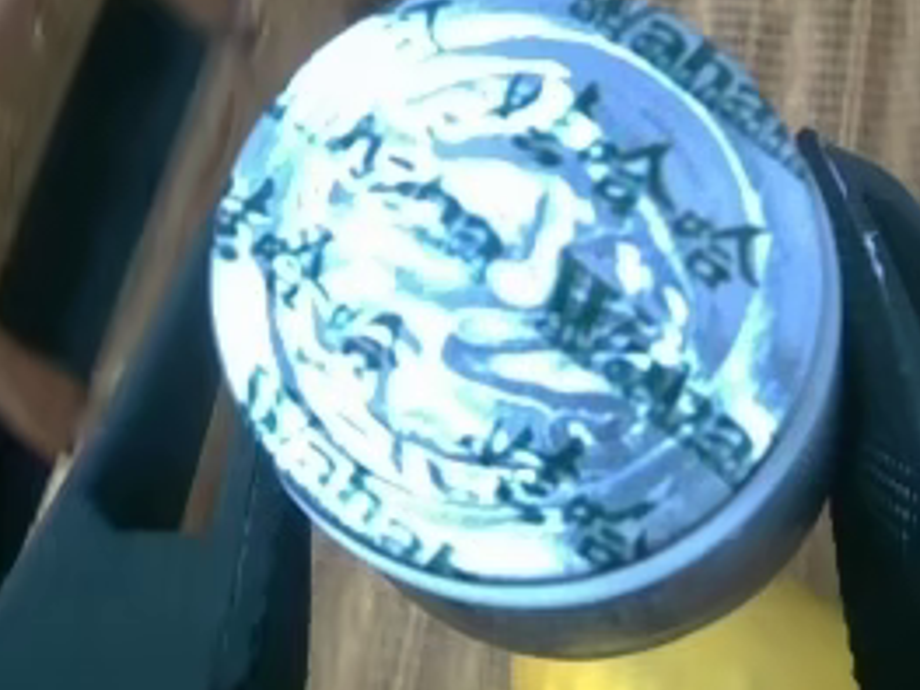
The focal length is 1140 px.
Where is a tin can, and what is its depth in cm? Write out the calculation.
Pixel: (529, 292)
Opposite edges: (212, 285), (836, 345)
Apparent size = √((836 − 212)² + (345 − 285)²) = 627 px
True size ≈ 4.9 cm
Depth = focal length × true size / apparent size = 1140 × 4.9 / 627 = 8.9 cm
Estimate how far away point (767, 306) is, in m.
0.09
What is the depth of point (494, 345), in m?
0.08
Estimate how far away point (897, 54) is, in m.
0.32
